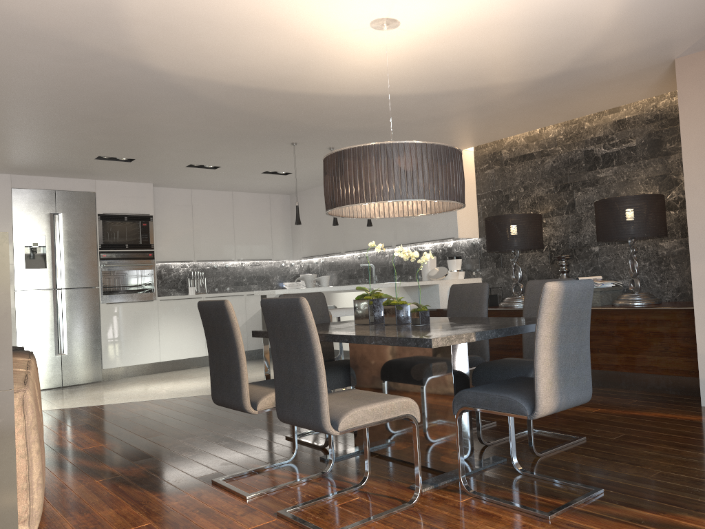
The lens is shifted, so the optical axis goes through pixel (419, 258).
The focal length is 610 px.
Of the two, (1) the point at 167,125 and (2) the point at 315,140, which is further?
(2) the point at 315,140

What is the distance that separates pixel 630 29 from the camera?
12.5ft

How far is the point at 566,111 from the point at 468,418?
3532 mm

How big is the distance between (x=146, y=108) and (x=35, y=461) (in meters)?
3.10

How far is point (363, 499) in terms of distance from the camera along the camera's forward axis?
2823 millimetres

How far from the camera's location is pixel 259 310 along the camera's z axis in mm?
8897

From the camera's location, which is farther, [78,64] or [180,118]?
[180,118]

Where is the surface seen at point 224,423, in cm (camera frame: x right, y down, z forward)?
(-150, 127, 466)

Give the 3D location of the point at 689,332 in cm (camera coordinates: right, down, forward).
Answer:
(206, 56, 461)

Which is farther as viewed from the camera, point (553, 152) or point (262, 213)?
point (262, 213)

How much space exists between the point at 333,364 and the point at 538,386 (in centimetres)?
183

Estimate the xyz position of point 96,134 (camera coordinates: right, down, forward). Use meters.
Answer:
(-2.93, -1.12, 5.50)

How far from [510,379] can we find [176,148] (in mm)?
4672

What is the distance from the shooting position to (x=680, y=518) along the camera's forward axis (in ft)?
7.88

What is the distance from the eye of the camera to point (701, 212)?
4.28 meters

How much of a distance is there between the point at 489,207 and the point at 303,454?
4.09 m

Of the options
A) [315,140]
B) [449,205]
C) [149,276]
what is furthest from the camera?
[149,276]

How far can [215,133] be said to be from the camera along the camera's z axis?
571 cm

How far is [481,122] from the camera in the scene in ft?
19.2

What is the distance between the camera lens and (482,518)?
2.52 meters

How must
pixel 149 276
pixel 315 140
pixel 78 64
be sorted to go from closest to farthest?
pixel 78 64, pixel 315 140, pixel 149 276

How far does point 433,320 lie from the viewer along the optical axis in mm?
3621

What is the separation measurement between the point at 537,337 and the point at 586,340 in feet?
1.13
